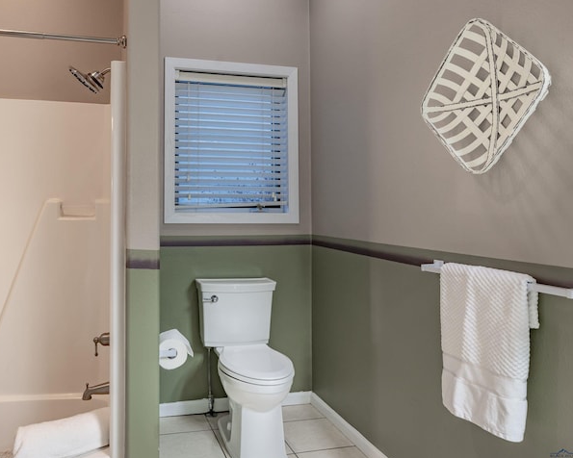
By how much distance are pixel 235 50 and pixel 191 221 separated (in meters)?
1.11

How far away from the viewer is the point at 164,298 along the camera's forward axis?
10.7 ft

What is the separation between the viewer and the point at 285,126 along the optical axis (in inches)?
138

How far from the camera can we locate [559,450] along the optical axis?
1.59 m

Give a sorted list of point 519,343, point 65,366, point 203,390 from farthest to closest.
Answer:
point 203,390
point 65,366
point 519,343

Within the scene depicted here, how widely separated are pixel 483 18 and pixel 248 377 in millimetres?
1799

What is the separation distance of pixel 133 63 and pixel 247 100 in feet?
5.38

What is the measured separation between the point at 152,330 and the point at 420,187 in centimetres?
123

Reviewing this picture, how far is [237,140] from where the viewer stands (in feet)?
11.3

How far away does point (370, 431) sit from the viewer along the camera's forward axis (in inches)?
106

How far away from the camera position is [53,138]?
9.55ft

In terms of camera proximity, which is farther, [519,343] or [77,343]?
[77,343]

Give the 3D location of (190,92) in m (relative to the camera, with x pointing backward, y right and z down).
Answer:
(-3.34, -0.60, -0.84)

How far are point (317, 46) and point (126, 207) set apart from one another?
1999 millimetres

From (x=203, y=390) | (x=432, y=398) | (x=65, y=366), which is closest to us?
(x=432, y=398)

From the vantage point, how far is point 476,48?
1.89 metres

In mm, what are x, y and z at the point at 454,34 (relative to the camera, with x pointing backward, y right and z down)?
(-2091, 647, -753)

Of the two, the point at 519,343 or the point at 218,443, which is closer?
the point at 519,343

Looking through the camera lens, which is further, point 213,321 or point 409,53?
point 213,321

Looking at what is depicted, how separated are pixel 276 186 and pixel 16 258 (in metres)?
1.58

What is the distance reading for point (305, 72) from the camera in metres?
3.55

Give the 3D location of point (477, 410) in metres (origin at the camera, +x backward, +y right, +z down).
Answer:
(-1.75, 0.61, 0.58)

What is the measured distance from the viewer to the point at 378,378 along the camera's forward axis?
263cm
